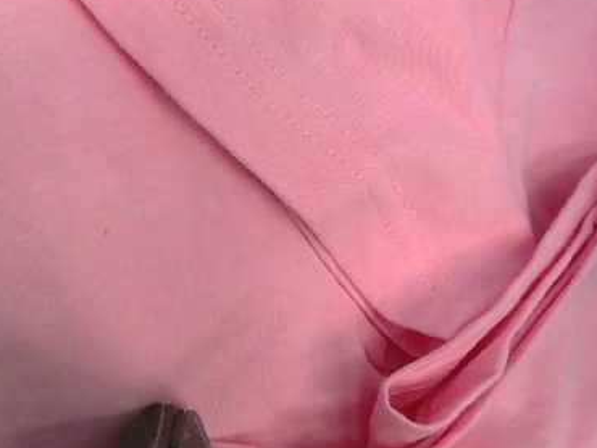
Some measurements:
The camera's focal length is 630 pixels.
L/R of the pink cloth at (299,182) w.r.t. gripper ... Right.
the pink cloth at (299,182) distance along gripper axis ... 3.4 cm.
